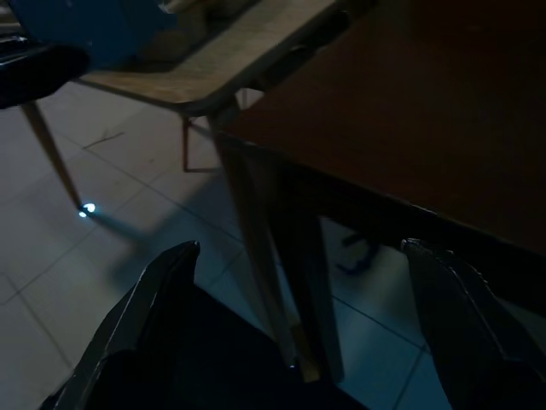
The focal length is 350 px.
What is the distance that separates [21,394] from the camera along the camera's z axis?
940 millimetres

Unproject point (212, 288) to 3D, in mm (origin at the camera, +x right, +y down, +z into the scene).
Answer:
(-191, 279, 1116)

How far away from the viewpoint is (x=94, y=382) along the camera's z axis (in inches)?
2.40

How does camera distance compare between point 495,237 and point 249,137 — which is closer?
point 495,237

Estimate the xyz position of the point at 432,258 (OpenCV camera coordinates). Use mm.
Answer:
(40, 14, 86)

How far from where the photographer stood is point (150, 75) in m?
0.36

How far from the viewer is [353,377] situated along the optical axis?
810mm

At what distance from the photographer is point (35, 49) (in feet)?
0.60

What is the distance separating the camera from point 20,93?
181 millimetres

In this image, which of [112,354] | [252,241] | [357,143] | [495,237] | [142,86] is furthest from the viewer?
[252,241]

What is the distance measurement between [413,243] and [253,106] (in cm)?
21.1

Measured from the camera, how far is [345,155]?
0.22 meters

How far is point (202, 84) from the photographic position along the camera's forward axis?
13.13 inches

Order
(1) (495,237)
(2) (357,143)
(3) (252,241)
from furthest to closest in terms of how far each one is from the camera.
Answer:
(3) (252,241) > (2) (357,143) > (1) (495,237)

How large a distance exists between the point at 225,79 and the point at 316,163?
6.34 inches

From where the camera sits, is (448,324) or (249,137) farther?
(249,137)

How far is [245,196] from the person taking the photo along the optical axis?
51.2 cm

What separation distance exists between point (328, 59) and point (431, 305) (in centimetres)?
26.9

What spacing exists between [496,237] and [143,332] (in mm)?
160

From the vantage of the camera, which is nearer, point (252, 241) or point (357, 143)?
point (357, 143)

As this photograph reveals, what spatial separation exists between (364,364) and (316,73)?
74.8 centimetres

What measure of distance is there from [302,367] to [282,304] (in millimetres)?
255

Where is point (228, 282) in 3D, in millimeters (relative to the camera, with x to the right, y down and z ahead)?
(-141, 260, 1114)
